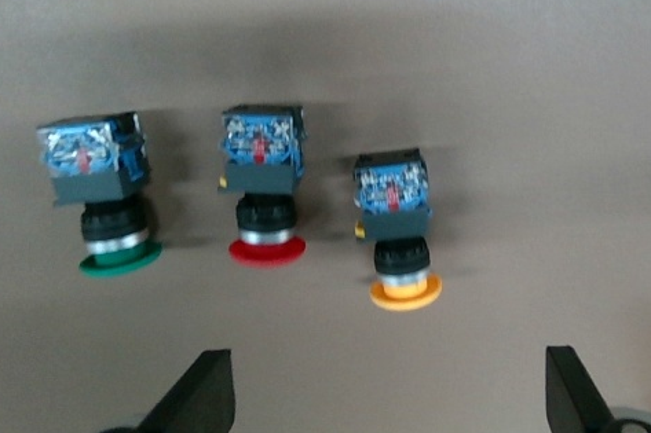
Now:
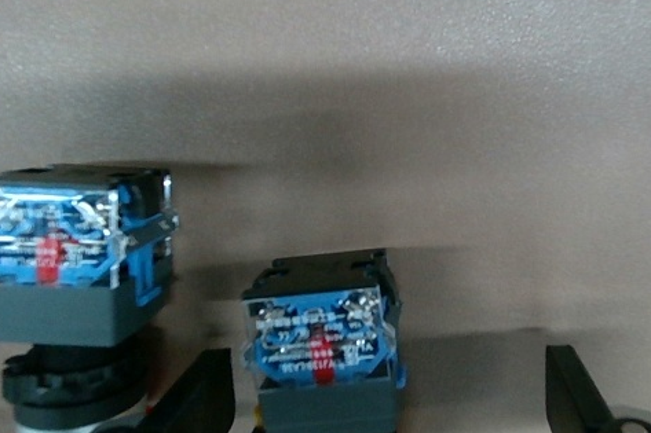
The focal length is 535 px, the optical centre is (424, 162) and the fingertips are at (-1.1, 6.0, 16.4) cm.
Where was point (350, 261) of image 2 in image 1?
[402, 153]
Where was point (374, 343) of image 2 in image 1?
[418, 191]
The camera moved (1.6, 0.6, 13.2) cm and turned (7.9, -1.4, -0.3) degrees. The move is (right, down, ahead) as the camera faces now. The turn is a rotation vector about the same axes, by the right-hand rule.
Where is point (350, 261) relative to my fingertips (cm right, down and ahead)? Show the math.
In image 1: (402, 153)
Lens distortion: small
Without the rotation = (402, 153) rotated by (-7.9, 1.4, 0.3) degrees = (415, 227)
Disparity in x = 415 − 350 = 65 px
Pixels from centre = 415 − 424 = -9 px
Depth = (focal length × move right − pixels from centre × move ahead) / disparity = (535 × 1.6 − (-9) × 13.2) / 65 = (856 − (-118.8)) / 65 = 974.8 / 65 = 15.0 cm
Right of the camera = (x − centre x) × depth / focal length = (350 − 424) × 15.0 / 535 = -2.1 cm
Down from the camera = (y − centre y) × depth / focal length = (261 − 162) × 15.0 / 535 = 2.8 cm
From the fingertips = (right, down, depth) − fingertips = (-2.1, 2.8, 15.0) − (-1.1, 6.0, 16.4) = (-1.0, -3.2, -1.4) cm
Between the fingers? no
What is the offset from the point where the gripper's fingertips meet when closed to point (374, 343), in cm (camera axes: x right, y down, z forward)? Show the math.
In image 1: (418, 191)
Lens distortion: small
Without the rotation = (418, 191) rotated by (-7.9, 1.4, 0.3) degrees = (431, 266)
Disparity in y = 266 − 343 = -77 px
Pixels from centre = 266 − 162 = 104 px
Depth = (focal length × move down − pixels from centre × move ahead) / disparity = (535 × 0.6 − 104 × 13.2) / (-77) = (321 − 1372.8) / (-77) = -1051.8 / (-77) = 13.7 cm
Right of the camera = (x − centre x) × depth / focal length = (374 − 424) × 13.7 / 535 = -1.3 cm
Down from the camera = (y − centre y) × depth / focal length = (343 − 162) × 13.7 / 535 = 4.6 cm
From the fingertips = (right, down, depth) − fingertips = (-1.3, 4.6, 13.7) − (-1.1, 6.0, 16.4) = (-0.2, -1.4, -2.7) cm
Between the fingers? maybe
